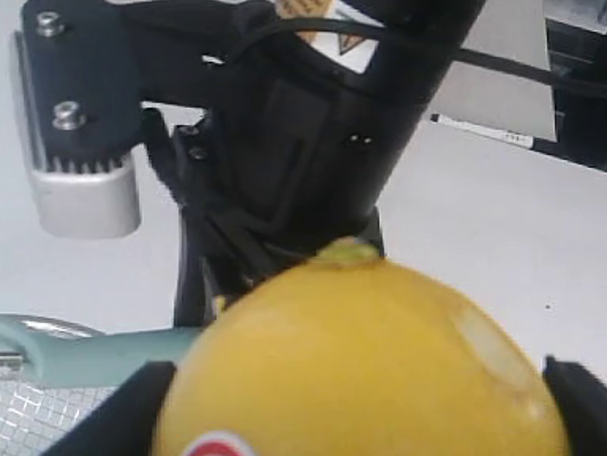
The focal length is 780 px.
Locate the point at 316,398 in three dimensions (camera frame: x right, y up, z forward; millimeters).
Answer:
(1, -18, 84)

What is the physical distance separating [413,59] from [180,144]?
3.01 inches

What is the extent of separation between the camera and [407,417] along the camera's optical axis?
0.083 metres

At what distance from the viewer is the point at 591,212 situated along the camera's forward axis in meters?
0.651

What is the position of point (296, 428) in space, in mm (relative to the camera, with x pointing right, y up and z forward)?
(-1, -21, 83)

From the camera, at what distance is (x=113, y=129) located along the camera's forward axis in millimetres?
214

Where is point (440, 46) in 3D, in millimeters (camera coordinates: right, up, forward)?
(38, 50, 212)

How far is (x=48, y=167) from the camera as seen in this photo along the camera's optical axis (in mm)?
213

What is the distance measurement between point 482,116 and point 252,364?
0.692 metres

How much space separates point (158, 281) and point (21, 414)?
0.459 feet

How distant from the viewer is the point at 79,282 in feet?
1.561

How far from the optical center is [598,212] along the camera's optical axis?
25.68 inches

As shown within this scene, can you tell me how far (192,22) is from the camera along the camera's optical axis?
22.8 cm

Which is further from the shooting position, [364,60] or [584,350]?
[584,350]

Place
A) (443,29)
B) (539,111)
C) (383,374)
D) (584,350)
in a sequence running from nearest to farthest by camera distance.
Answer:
(383,374) → (443,29) → (584,350) → (539,111)

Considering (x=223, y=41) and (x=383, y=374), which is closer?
(x=383, y=374)

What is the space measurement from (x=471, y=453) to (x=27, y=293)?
41.9cm

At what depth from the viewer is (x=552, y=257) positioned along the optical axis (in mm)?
594

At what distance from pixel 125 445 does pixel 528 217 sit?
57.5 cm

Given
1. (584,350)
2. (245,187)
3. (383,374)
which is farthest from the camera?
(584,350)

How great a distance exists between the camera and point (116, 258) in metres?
0.497

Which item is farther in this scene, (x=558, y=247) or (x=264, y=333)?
(x=558, y=247)
